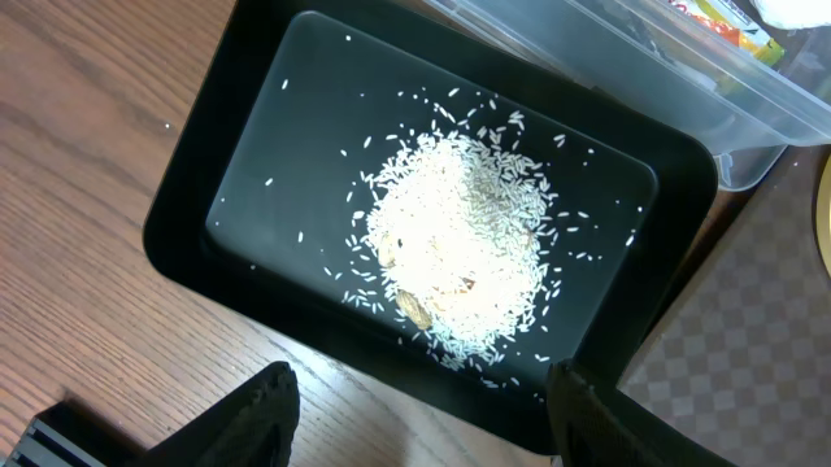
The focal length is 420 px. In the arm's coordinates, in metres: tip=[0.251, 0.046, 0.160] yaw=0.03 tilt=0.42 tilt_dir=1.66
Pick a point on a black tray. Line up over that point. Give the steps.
Black tray: at (359, 51)
Spot straight below the gripper: (424, 279)
Offset right in the image: about -0.041 m
Offset up in the image: about 0.139 m
Image right, in the arm's axes = (cos(yaw), sin(yaw)) = (cos(0.03), sin(0.03)) = (1.000, 0.030)
Image up, in the arm's axes = (-sin(yaw), cos(yaw)) = (-0.030, 1.000)
Move = offset right * image right + offset up * image up = -0.041 * (1.000, 0.030) + 0.139 * (-0.030, 1.000) = (-0.045, 0.138) m
New position = tip + move = (0.251, 0.046) + (-0.045, 0.138) = (0.206, 0.184) m
Length of the move = sqrt((-0.045)^2 + 0.138^2) = 0.145 m
Lined up already (within 0.02 m)? 0.145 >= 0.02, so no
